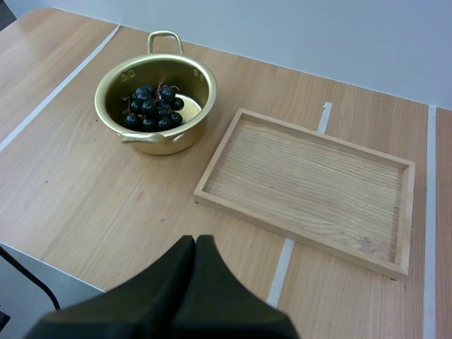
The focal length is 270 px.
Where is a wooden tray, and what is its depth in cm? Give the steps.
Pixel: (212, 200)
Opposite edges: (217, 148), (410, 223)
Size in pixels = √((410 − 217)² + (223 − 148)²) = 207 px
True size ≈ 26.2 cm
Distance from the camera = focal length × true size / size in pixels = 270 × 26.2 / 207 = 34.2 cm
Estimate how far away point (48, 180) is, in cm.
38.7
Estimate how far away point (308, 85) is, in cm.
48.5
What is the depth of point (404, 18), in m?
0.38
